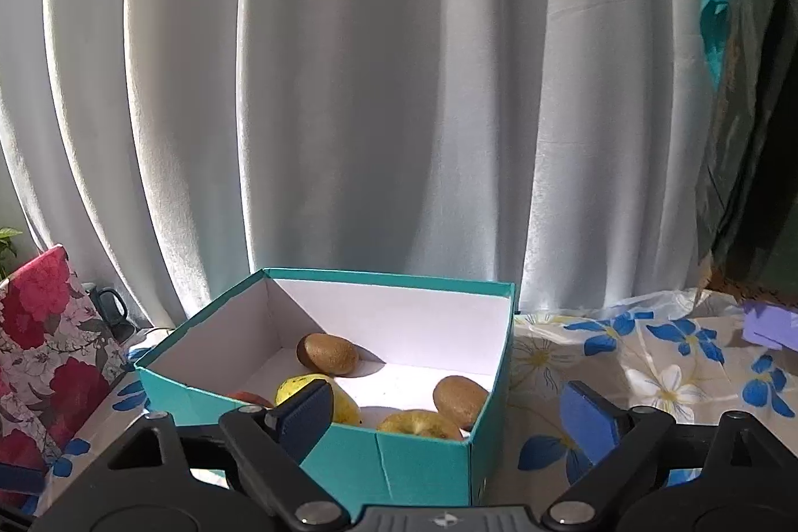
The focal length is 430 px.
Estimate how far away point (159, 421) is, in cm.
7.7
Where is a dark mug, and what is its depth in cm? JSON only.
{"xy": [108, 303], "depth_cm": 53.4}
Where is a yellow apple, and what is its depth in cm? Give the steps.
Location: (420, 423)
Edges: (384, 418), (458, 428)
Size in the image = sqrt((458 - 384)**2 + (428 - 418)**2) = 75 px
Real size ~ 5.7 cm
Depth = focal length * real size / size in the image = 430 * 5.7 / 75 = 32.7 cm
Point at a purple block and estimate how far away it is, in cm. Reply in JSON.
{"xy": [778, 329], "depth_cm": 32.7}
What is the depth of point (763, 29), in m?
0.194
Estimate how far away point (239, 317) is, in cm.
42.8
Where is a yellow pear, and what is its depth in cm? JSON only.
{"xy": [348, 407], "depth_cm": 35.6}
